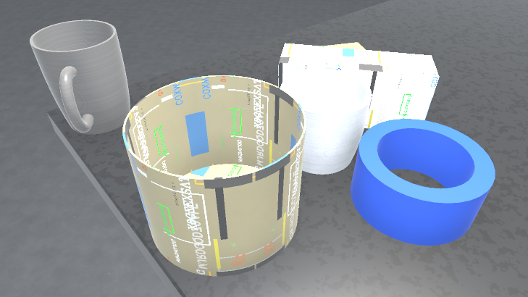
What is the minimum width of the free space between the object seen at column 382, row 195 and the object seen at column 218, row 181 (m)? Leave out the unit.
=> 0.050
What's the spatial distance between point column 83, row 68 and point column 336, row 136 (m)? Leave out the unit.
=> 0.236
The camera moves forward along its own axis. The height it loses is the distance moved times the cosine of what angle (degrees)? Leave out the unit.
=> 52
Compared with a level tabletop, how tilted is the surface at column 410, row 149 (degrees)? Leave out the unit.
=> 90
